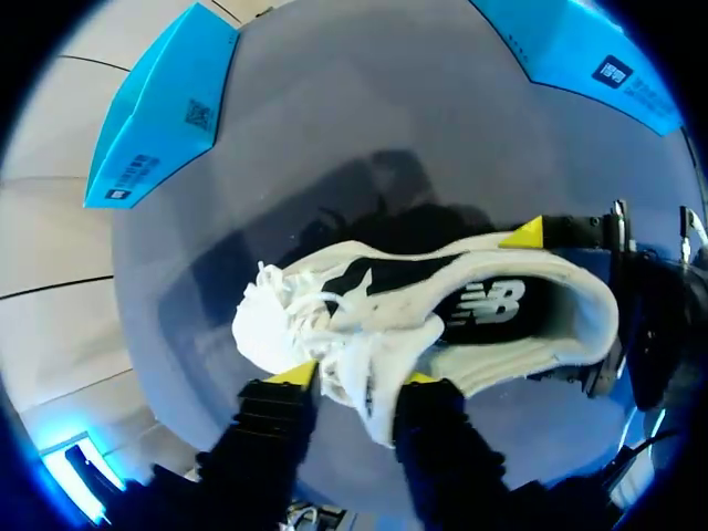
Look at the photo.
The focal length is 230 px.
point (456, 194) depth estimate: 18.0 centimeters
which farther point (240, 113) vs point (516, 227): point (240, 113)
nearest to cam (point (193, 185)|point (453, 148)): point (453, 148)
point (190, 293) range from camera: 28.9 centimeters
